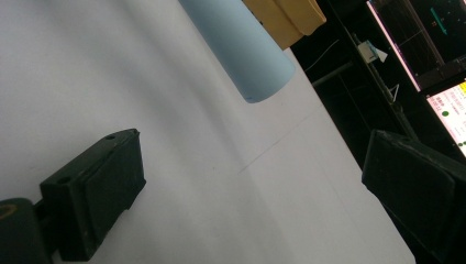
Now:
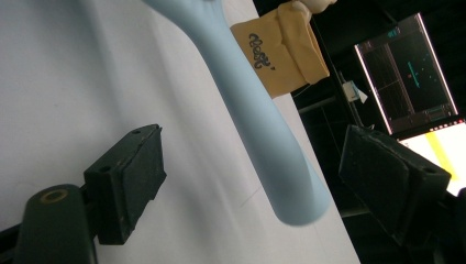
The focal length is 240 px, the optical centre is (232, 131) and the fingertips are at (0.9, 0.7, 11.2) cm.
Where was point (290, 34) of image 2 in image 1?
out of view
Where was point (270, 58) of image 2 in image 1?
[255, 12]
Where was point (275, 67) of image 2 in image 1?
[262, 22]
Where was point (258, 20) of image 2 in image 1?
out of view
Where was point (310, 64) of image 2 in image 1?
[300, 9]
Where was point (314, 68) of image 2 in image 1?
[306, 14]
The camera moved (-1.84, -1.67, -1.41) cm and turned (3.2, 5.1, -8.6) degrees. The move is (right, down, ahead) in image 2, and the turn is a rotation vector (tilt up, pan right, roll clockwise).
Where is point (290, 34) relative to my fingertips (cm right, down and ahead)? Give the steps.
Match in image 1: out of view, so can't triangulate
Estimated depth ≈ 19.7 cm
Right of the camera = (x − centre x) × depth / focal length = (290 − 232) × 19.7 / 240 = 4.8 cm
Down from the camera = (y − centre y) × depth / focal length = (34 − 131) × 19.7 / 240 = -8.0 cm
From the fingertips = (right, down, depth) − fingertips = (4.8, -8.0, 19.7) − (0.9, 0.7, 11.2) = (3.9, -8.7, 8.5) cm
Is that point where the fingertips would close? no
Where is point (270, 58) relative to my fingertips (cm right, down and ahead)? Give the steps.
Match in image 1: (255, 12)
Lens distortion: small
Corrected for the turn = (255, 12) rotated by (-3.2, -5.1, 8.6) degrees = (249, 32)
Shift in y = 32 − 58 = -26 px
Pixels from centre = 32 − 131 = -99 px
Depth = (focal length × move down − pixels from centre × move ahead) / shift = (240 × (-1.67) − (-99) × (-1.41)) / (-26) = (-400.8 − 139.59) / (-26) = -540.39 / (-26) = 20.8 cm
Right of the camera = (x − centre x) × depth / focal length = (270 − 232) × 20.8 / 240 = 3.3 cm
Down from the camera = (y − centre y) × depth / focal length = (58 − 131) × 20.8 / 240 = -6.3 cm
From the fingertips = (right, down, depth) − fingertips = (3.3, -6.3, 20.8) − (0.9, 0.7, 11.2) = (2.4, -7.0, 9.6) cm
Is that point where the fingertips would close? no
